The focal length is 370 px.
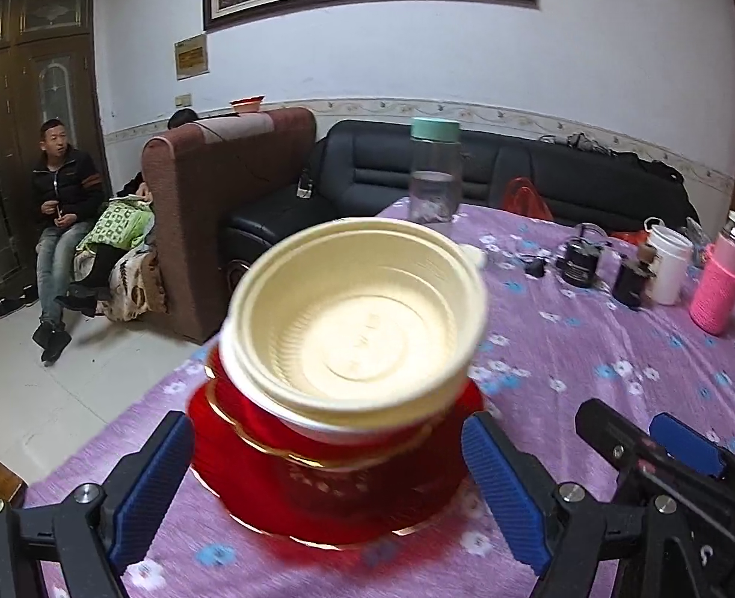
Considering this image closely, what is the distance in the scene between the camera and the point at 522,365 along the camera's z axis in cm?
34.1

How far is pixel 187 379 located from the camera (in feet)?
0.975

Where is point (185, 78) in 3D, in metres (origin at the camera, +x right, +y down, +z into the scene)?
(-1.185, -1.518, 1.957)

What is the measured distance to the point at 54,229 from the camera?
1.543m

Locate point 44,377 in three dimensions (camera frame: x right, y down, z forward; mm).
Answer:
(-1527, 365, 1231)

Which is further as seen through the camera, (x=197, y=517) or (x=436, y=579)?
(x=197, y=517)

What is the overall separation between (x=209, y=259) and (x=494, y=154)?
126.3cm

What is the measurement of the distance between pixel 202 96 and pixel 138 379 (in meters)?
1.828

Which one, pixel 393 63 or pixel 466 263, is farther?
pixel 393 63

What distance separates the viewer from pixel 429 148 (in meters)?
0.449

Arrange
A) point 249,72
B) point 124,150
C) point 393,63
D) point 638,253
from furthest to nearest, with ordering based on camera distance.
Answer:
point 124,150, point 249,72, point 393,63, point 638,253

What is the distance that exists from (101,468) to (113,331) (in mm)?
1741

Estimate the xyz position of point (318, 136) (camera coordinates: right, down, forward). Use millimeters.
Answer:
(-254, -898, 1888)

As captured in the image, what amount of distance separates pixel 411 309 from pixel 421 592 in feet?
0.595

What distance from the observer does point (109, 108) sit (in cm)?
226.0

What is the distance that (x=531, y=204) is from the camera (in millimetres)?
994

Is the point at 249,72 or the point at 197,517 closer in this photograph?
the point at 197,517

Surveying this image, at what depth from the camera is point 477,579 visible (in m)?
0.166

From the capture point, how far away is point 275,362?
0.212m

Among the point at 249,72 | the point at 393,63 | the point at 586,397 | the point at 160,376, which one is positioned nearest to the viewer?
the point at 586,397

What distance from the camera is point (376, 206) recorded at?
1.584 metres

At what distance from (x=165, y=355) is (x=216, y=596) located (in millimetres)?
1522

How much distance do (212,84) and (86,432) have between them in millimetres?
2102
